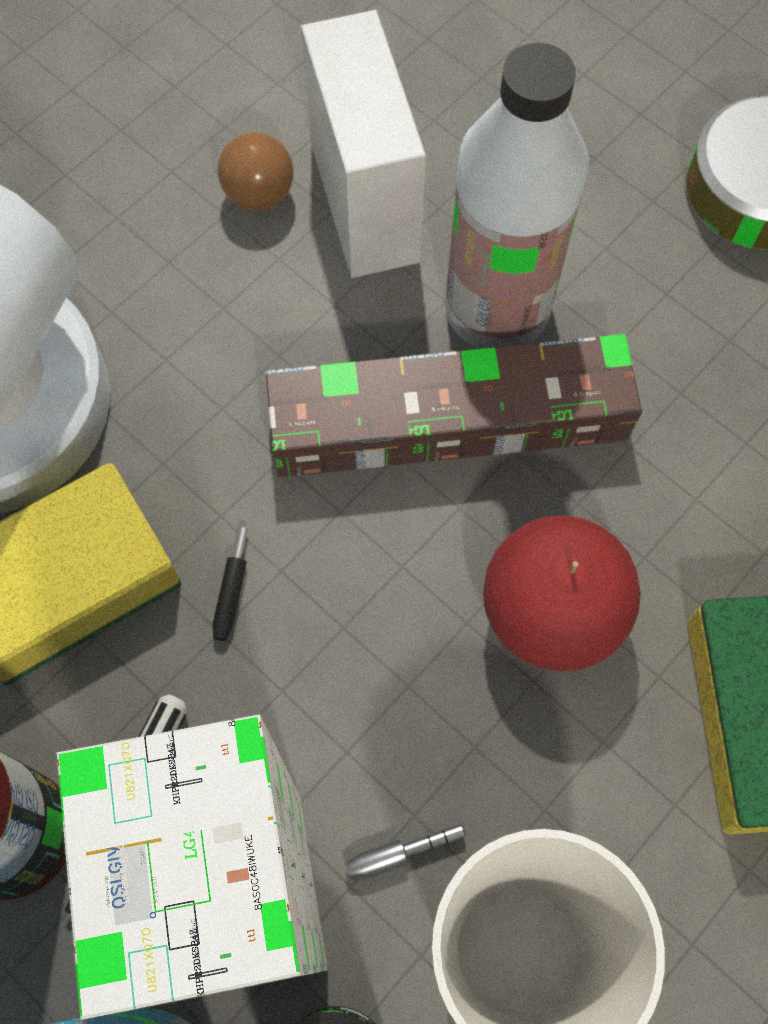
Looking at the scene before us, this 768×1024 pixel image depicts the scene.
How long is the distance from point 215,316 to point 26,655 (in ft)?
0.705

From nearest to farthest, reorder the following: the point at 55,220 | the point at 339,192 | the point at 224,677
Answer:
the point at 224,677, the point at 339,192, the point at 55,220

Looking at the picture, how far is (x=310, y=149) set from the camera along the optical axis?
27.28 inches

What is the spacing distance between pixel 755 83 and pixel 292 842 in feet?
1.773

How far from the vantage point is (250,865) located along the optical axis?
0.357 m

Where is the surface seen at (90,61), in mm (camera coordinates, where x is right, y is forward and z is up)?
(-179, 716, 275)

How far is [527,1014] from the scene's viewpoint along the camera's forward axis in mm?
521

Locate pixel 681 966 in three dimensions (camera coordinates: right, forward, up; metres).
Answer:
(0.135, 0.532, -0.206)

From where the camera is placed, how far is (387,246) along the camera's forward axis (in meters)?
0.641

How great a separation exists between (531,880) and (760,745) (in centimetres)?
12.2

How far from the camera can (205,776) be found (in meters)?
0.367

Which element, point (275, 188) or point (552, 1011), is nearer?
point (552, 1011)

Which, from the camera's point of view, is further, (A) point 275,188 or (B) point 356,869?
(A) point 275,188

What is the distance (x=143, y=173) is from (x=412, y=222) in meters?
0.173

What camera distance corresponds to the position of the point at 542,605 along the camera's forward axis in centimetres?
52.6

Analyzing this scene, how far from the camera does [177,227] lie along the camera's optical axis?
67.3 centimetres

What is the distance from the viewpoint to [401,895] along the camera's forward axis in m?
0.543
